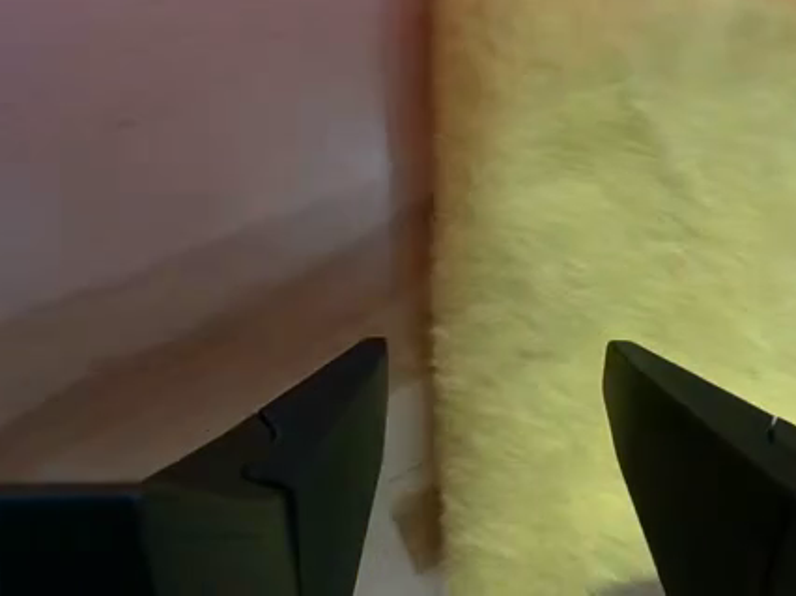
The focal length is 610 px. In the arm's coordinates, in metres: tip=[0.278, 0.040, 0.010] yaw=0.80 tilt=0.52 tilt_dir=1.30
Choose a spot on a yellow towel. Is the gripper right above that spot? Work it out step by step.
Yellow towel: pixel (673, 241)
Where the gripper would land: (436, 337)
Error right in the image: about 0.066 m
Error up in the image: about 0.020 m
Image right, in the arm's axes = (cos(yaw), sin(yaw)) = (cos(0.80), sin(0.80)) = (0.697, 0.717)
Image up, in the arm's axes = (-sin(yaw), cos(yaw)) = (-0.717, 0.697)
Move = error right * image right + error up * image up = 0.066 * (0.697, 0.717) + 0.020 * (-0.717, 0.697) = (0.032, 0.061) m
Goal = tip + move = (0.278, 0.040) + (0.032, 0.061) = (0.310, 0.101) m
Length of the move = sqrt(0.032^2 + 0.061^2) = 0.069 m
Lined up (within 0.02 m)? 0.069 >= 0.02, so no
